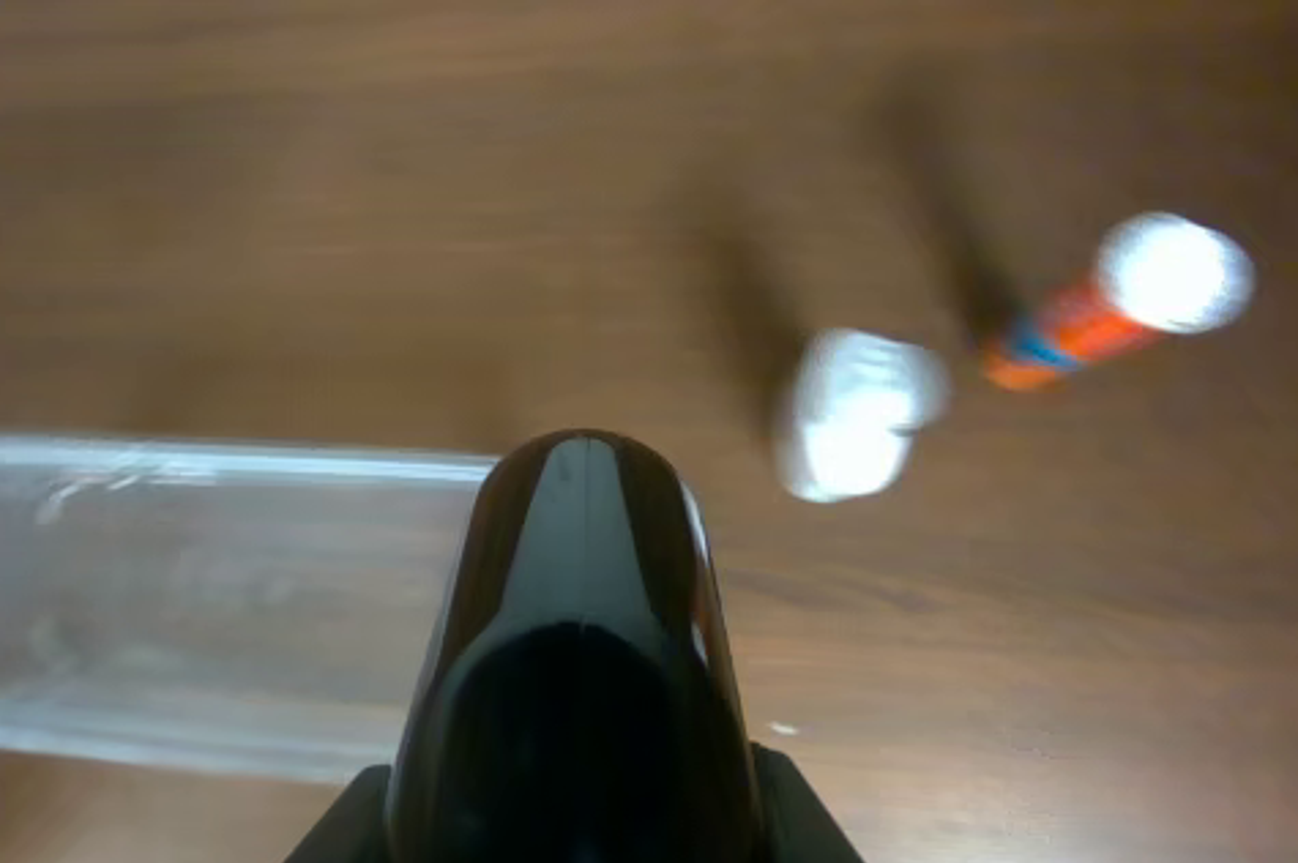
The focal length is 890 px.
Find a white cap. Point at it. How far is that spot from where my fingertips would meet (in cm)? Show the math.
Where the fingertips would meet: at (520, 814), depth ≈ 9.5 cm
White cap: at (1176, 271), depth ≈ 28.3 cm
Ahead = object depth - fingertip depth = 28.3 - 9.5 = 18.8 cm
Right of the fingertips ≈ 21.1 cm
Down from the fingertips ≈ -10.5 cm
Distance = √(ahead² + right² + down²) = √(18.8² + 21.1² + (-10.5)²) = 30.1 cm
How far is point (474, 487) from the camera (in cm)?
45.5
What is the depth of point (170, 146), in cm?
49.3
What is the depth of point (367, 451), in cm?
46.6
